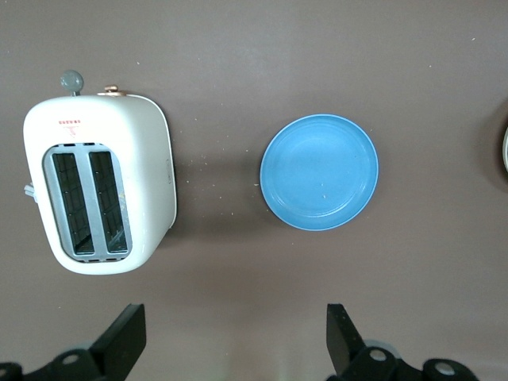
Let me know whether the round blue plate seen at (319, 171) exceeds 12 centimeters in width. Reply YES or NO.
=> YES
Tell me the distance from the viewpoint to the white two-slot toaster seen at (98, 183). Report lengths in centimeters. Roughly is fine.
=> The depth is 37 centimeters.
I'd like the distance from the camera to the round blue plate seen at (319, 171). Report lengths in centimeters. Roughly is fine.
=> Maybe 53 centimeters.
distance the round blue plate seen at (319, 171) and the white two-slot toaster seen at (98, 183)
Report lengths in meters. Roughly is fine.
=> They're about 0.34 meters apart.
